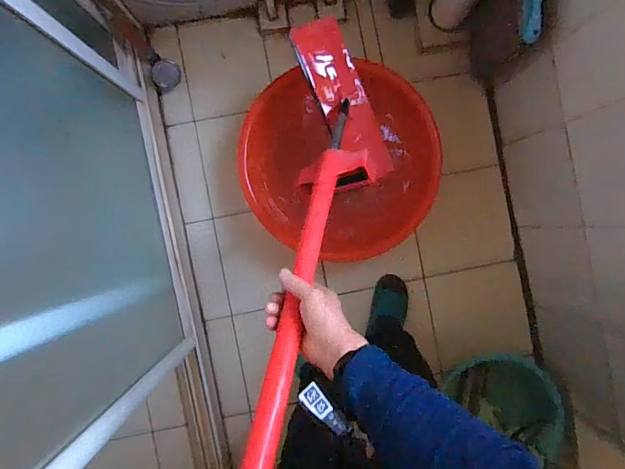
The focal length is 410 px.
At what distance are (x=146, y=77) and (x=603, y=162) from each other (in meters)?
1.15

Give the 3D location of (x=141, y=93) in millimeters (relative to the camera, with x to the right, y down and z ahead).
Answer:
(-452, -373, 1097)

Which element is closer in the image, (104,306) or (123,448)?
(104,306)

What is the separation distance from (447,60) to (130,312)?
42.18 inches

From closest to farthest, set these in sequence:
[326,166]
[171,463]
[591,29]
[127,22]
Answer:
[326,166], [591,29], [127,22], [171,463]

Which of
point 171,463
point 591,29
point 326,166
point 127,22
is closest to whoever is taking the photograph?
point 326,166

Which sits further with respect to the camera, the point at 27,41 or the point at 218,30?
the point at 218,30

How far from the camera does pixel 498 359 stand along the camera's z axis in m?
1.15

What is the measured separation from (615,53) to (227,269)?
3.352ft

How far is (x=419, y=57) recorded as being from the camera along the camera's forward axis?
122.0 cm

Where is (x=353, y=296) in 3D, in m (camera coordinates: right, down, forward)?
(0.120, 0.179, 1.198)

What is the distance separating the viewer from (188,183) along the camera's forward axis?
1160 millimetres

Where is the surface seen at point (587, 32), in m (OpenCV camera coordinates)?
(0.549, -0.404, 0.797)

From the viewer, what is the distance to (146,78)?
1143 mm

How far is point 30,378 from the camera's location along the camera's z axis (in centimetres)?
72.5

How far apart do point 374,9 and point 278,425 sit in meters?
1.15

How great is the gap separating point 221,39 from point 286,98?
265 millimetres

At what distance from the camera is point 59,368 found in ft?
2.50

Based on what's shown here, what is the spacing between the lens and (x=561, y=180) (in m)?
0.97

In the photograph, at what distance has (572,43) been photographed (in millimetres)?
841

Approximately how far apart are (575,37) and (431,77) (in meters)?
0.45

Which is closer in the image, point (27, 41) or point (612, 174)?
point (27, 41)

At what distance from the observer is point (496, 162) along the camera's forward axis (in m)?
1.21
